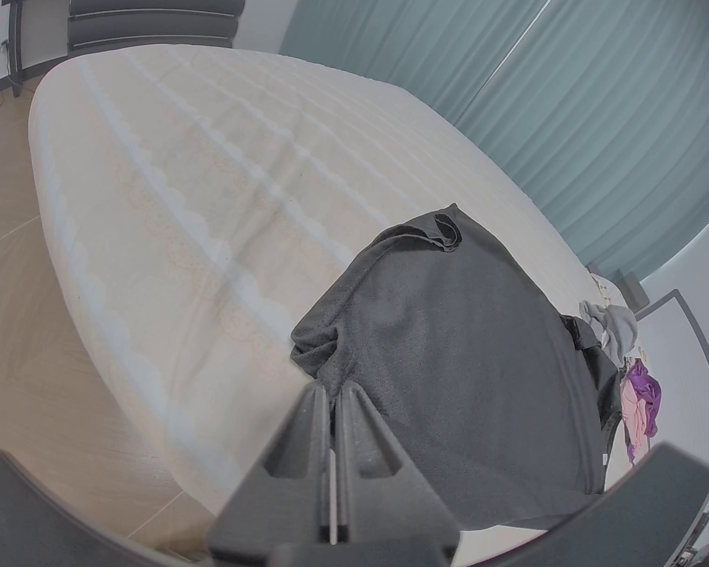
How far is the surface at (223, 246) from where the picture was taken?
about 13.8 cm
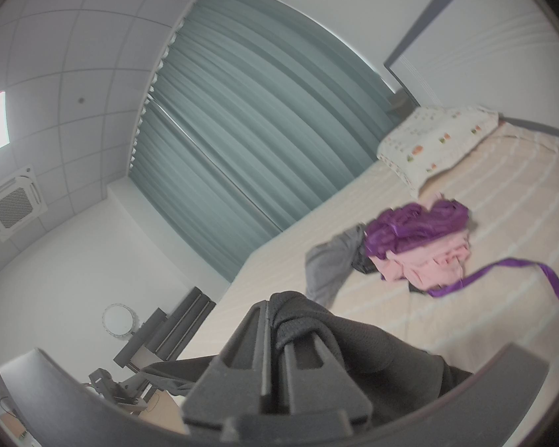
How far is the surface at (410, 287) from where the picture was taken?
about 31.6 cm
